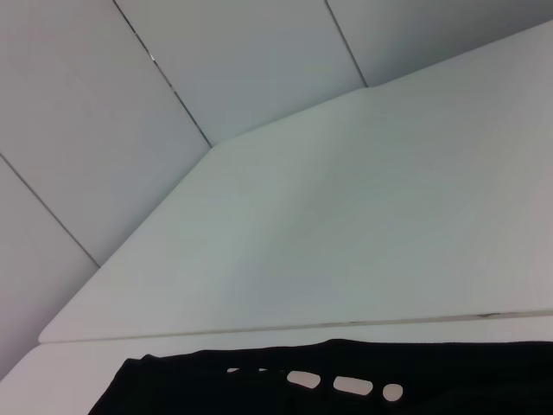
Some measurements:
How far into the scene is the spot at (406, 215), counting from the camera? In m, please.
0.561 m.

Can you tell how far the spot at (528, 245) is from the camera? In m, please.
0.430 m.

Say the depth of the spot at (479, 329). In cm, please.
38.4 cm.

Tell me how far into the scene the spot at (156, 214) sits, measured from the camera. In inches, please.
41.2 in.

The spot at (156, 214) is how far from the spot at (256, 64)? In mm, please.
365 mm.

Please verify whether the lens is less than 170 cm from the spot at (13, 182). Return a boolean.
True

